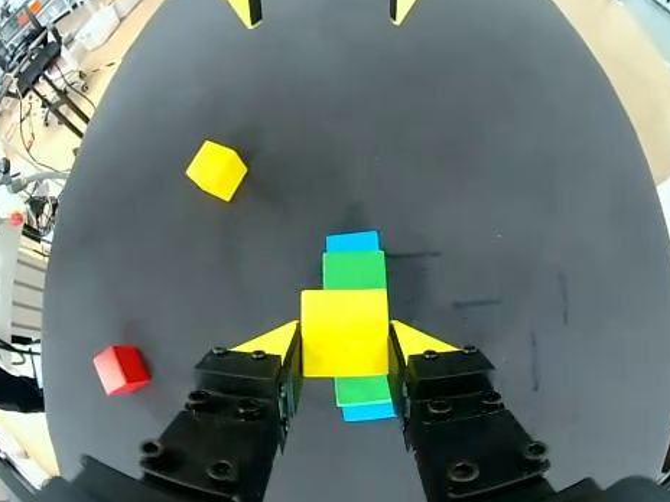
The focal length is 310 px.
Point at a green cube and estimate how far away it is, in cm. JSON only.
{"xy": [348, 269], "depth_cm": 13.9}
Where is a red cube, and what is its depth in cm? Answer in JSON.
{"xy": [120, 365], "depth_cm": 14.7}
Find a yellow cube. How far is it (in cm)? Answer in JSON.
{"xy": [344, 322], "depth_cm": 11.0}
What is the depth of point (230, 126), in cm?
24.7
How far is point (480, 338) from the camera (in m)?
0.18
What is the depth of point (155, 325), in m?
0.18
